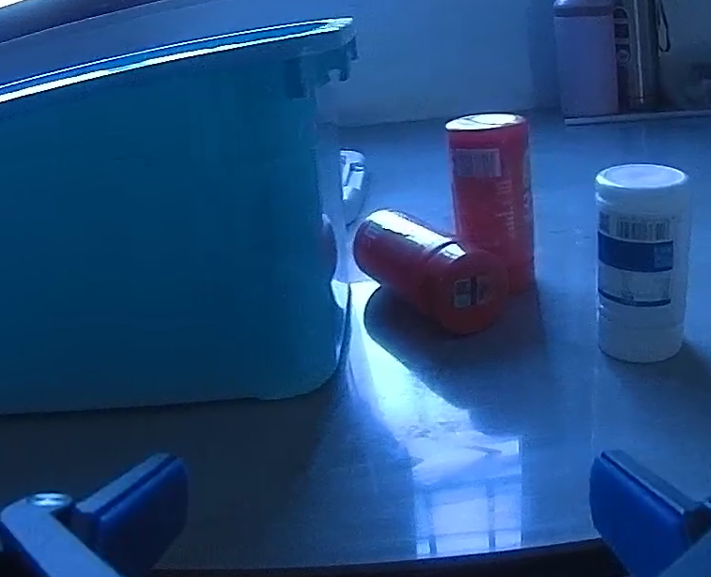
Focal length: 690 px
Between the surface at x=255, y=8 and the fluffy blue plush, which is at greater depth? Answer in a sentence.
I can't answer that: there isn't a fluffy blue plush in the photo.
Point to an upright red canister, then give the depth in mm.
x=491, y=195, 400 mm
